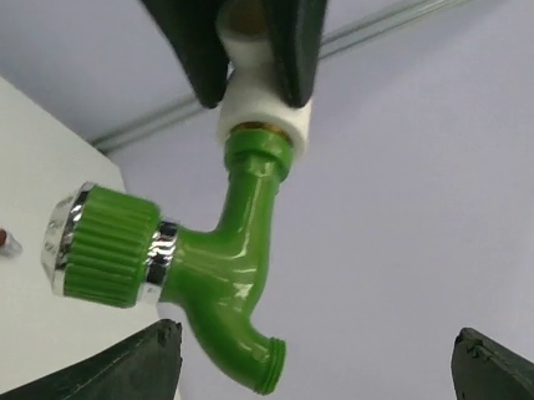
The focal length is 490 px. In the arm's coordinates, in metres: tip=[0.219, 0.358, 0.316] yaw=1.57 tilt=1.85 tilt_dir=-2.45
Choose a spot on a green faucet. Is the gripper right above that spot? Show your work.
Green faucet: at (227, 254)
Going straight down, the gripper lands: left of the picture
Gap right in the picture ≈ -0.032 m (measured parallel to the ground, though from here the point appears right of the landing spot)
Gap up in the picture ≈ 0.019 m
Picture right, in the arm's axes = (cos(yaw), sin(yaw)) = (cos(1.57), sin(1.57)) = (0.001, 1.000)
Picture up, in the arm's axes = (-sin(yaw), cos(yaw)) = (-1.000, 0.001)
Move = gap right * picture right + gap up * picture up = -0.032 * (0.001, 1.000) + 0.019 * (-1.000, 0.001) = (-0.019, -0.032) m
Goal = tip + move = (0.219, 0.358) + (-0.019, -0.032) = (0.200, 0.326) m
Length of the move = sqrt((-0.019)^2 + (-0.032)^2) = 0.037 m
Lined up (within 0.02 m)? 0.037 >= 0.02, so no
